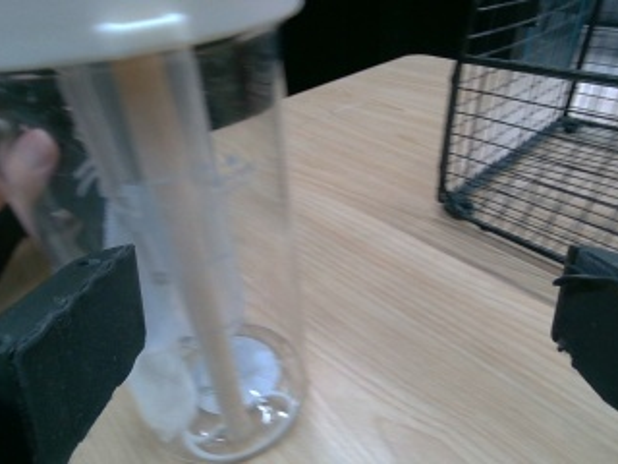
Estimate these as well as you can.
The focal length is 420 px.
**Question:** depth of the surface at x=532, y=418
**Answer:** 16.4 centimeters.

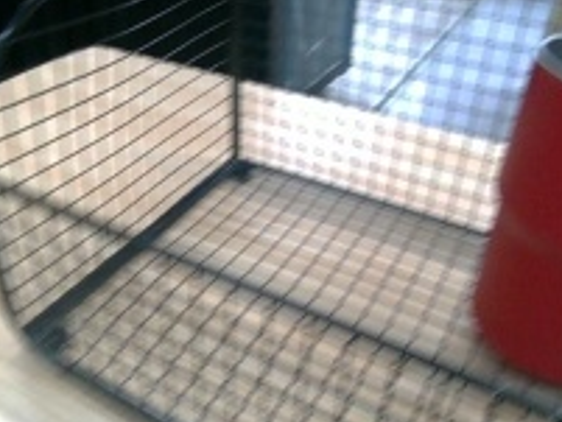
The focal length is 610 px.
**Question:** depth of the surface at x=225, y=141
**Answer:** 46.4 centimeters.

